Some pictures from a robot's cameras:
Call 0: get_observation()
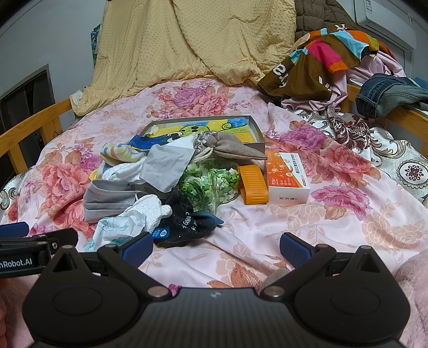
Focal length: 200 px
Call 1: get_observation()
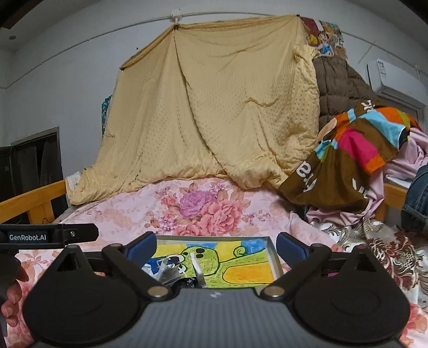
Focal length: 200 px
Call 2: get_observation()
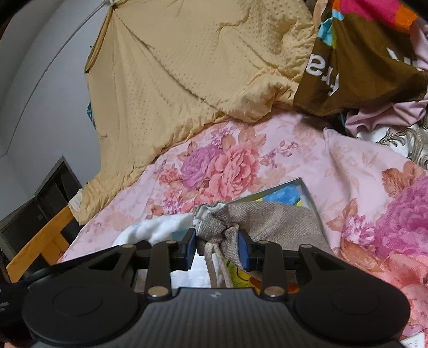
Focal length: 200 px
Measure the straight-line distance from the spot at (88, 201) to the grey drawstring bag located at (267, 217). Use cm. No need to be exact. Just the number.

76

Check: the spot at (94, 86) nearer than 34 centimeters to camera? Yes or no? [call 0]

No.

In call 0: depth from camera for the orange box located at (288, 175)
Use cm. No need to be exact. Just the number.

35

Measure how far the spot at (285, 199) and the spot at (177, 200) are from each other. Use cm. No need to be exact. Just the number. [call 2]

29

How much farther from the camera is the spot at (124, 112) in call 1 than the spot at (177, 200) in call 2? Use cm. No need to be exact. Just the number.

54

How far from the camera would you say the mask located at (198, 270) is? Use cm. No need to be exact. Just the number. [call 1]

32

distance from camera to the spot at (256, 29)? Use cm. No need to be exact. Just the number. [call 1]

102

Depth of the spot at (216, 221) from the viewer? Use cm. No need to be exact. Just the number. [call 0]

28

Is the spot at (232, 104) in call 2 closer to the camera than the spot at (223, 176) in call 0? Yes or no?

No.

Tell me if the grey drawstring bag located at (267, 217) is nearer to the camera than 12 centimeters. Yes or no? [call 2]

No.

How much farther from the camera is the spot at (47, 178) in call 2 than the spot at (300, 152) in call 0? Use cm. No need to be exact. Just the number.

96

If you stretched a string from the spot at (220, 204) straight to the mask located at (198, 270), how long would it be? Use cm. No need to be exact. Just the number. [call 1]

40

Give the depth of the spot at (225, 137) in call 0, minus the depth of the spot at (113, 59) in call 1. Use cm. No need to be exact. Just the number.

-72

